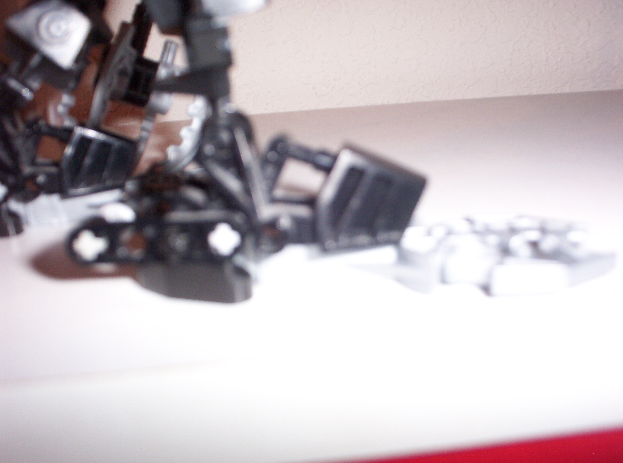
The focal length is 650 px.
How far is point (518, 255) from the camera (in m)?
0.120
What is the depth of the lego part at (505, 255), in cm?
12.5
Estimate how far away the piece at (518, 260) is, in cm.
12.5
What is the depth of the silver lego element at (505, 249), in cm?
12.5
